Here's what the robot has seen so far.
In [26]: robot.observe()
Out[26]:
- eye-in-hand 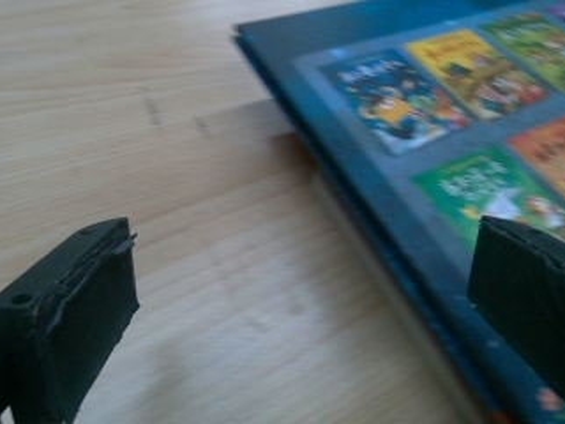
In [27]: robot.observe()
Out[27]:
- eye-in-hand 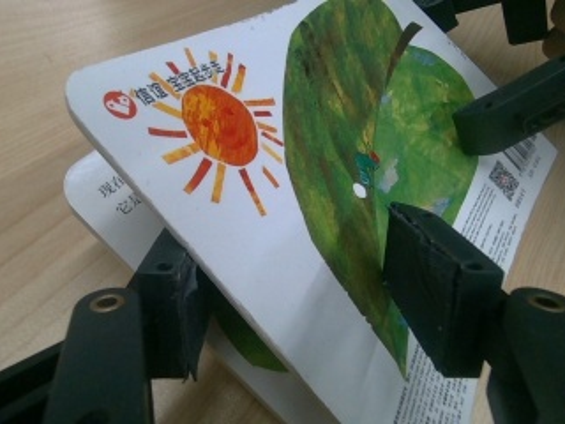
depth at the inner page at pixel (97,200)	99 millimeters
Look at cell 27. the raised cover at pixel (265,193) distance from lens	88 millimeters
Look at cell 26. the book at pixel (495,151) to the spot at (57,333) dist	147 millimeters
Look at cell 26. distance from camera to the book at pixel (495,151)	143 millimeters
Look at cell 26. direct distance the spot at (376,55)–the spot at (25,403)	168 millimeters
